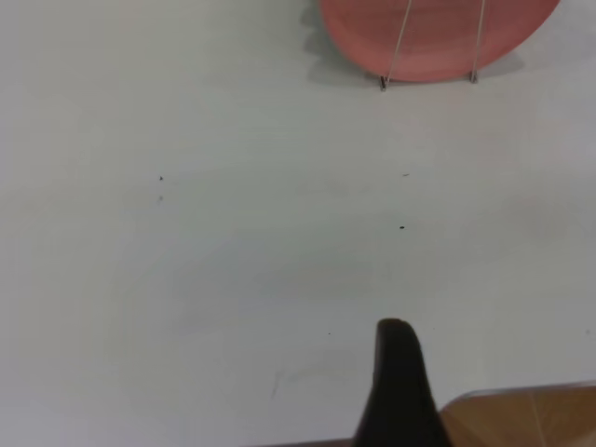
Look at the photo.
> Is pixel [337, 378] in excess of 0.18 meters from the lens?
Yes.
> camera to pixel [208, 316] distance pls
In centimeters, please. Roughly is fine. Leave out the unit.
44
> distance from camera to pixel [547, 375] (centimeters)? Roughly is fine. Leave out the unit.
41
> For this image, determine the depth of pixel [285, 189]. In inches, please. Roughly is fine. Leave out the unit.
19
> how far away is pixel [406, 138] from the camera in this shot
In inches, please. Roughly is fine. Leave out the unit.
20
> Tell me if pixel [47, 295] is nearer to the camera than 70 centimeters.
Yes.
